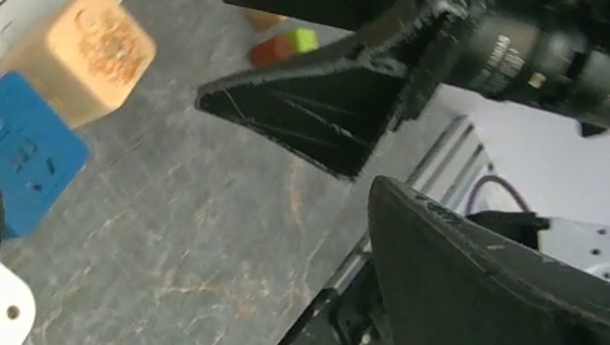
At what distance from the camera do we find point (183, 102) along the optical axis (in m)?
0.488

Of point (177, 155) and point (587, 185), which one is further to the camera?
point (587, 185)

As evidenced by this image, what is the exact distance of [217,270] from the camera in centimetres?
48.1

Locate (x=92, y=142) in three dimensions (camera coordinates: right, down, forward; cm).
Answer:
(-14.4, -2.0, 41.5)

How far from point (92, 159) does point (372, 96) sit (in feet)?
0.725

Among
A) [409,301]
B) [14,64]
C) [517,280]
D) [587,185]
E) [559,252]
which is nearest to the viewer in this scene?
[517,280]

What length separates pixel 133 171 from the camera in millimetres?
438

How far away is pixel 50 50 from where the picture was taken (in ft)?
0.999

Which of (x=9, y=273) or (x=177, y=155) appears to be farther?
(x=177, y=155)

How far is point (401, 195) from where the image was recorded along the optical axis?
13.4 cm

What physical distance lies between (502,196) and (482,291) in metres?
0.833

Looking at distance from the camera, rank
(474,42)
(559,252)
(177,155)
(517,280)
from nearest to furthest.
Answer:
(517,280)
(474,42)
(177,155)
(559,252)

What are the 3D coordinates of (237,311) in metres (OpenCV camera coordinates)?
(-0.053, 0.104, 0.489)

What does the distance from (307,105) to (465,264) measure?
185 mm

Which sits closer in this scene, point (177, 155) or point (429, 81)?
point (429, 81)

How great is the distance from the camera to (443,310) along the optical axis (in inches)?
4.44

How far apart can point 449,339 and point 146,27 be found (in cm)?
41.3

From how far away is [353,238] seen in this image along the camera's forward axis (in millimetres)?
624

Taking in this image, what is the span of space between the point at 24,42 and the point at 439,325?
28.5 cm

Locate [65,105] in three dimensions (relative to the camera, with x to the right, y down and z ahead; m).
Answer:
(-0.131, -0.036, 0.334)

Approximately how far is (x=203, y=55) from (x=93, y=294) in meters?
0.217

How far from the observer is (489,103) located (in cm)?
85.4

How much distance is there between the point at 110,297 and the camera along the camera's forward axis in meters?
0.404
